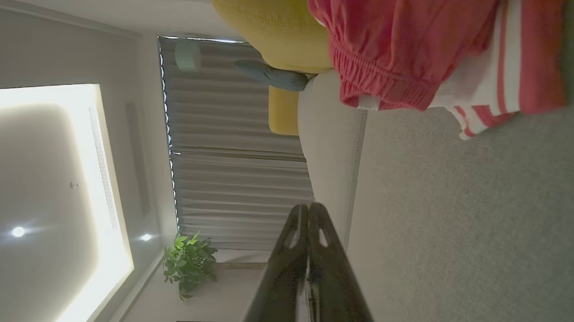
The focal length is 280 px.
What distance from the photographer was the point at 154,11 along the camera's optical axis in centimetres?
208.4

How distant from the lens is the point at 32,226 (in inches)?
86.20

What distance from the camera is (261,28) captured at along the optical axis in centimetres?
55.5

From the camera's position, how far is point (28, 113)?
222.5 cm

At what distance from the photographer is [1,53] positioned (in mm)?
1993

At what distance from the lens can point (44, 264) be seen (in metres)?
2.31

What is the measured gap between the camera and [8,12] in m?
2.03

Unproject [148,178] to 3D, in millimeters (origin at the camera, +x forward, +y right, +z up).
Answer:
(3948, -1914, -254)

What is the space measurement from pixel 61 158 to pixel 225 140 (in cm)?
183.3

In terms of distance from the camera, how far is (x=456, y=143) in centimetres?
18.2

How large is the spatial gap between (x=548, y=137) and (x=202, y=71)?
12.956 ft

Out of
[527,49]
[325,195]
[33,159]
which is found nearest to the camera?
[527,49]

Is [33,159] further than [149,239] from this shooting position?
No

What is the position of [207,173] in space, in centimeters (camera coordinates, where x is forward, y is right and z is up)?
(406.5, -113.9, -19.0)

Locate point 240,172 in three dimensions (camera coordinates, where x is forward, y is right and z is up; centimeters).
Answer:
(405.3, -66.7, -17.3)

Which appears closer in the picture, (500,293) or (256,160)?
(500,293)

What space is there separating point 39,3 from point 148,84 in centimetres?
180.8

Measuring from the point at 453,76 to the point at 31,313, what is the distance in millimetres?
3194

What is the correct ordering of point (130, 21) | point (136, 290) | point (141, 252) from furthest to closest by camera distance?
point (141, 252)
point (136, 290)
point (130, 21)

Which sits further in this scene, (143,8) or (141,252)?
(141,252)

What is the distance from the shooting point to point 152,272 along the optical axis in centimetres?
371.5

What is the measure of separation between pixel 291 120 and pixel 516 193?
2.88 m

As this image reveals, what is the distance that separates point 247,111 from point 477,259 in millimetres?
3812
